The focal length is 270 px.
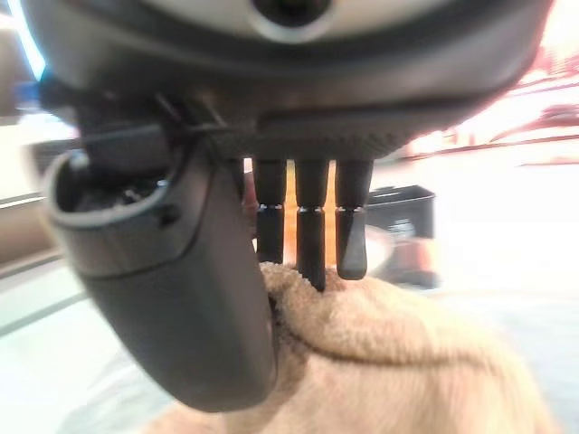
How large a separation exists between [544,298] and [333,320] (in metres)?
0.23

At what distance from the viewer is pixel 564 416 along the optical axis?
0.447 ft

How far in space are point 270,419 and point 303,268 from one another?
54 millimetres

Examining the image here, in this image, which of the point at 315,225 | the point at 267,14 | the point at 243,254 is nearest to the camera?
the point at 267,14

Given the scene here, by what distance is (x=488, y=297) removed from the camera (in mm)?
232

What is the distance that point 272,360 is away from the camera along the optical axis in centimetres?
7.8

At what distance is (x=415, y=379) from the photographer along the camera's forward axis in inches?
3.22

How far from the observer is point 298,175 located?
0.12 meters

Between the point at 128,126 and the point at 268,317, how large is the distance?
0.189 feet

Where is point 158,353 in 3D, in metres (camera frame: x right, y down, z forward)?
(-0.028, 0.028, 0.059)

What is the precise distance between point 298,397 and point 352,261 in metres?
0.05

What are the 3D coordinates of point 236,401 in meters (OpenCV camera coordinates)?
(-0.014, 0.047, 0.073)

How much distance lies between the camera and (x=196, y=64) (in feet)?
0.14

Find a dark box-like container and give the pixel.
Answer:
(403, 212)

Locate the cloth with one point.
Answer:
[390,362]

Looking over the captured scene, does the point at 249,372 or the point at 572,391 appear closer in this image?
the point at 249,372

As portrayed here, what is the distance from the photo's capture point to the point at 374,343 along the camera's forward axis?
8.5 centimetres

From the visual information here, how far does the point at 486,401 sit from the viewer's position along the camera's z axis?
7.9cm

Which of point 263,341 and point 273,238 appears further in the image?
point 273,238
